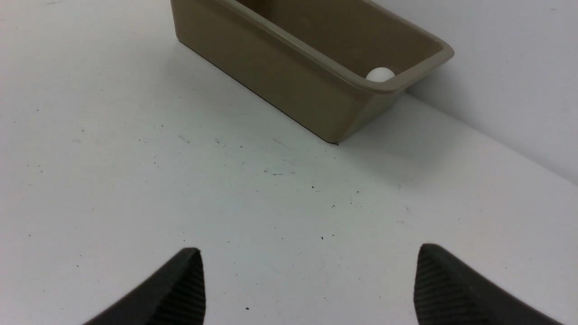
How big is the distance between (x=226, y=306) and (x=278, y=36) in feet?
0.777

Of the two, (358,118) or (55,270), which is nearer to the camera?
(55,270)

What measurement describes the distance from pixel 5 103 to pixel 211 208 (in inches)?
7.58

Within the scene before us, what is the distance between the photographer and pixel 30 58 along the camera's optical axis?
38.7 centimetres

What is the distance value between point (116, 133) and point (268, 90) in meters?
0.163

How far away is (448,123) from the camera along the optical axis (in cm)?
55.4

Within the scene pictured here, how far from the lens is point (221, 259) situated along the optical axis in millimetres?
287

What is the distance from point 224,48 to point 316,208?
0.213m

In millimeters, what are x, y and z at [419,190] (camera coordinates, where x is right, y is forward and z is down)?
(124, 420, 21)

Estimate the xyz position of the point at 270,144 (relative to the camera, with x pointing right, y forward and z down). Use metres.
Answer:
(-0.027, 0.401, -0.025)

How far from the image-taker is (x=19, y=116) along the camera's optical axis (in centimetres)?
32.9

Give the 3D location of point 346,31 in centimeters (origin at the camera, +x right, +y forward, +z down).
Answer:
(6.6, 55.9, -18.8)

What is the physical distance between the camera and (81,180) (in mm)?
301

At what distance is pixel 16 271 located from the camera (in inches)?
9.44

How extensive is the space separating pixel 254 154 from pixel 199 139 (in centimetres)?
5.2

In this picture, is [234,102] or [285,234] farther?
[234,102]

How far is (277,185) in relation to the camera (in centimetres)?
36.1

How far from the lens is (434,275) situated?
0.343 ft

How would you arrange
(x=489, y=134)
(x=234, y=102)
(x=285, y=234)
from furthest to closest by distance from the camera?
(x=489, y=134), (x=234, y=102), (x=285, y=234)

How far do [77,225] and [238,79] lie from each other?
0.248 metres

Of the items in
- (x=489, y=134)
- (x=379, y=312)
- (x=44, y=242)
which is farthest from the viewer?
(x=489, y=134)

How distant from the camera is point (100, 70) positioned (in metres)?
0.405
